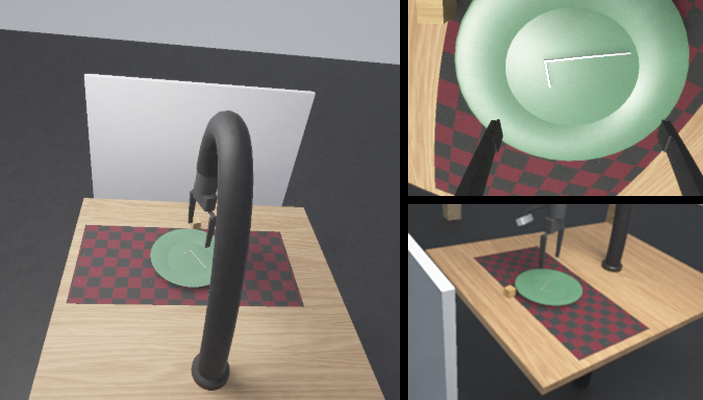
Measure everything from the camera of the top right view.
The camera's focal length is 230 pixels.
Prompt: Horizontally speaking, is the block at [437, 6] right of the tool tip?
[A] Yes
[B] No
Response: [B]

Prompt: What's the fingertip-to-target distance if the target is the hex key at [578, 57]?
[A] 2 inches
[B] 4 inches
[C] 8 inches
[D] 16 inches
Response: [B]

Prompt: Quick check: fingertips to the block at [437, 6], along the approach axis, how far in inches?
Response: 3 inches.

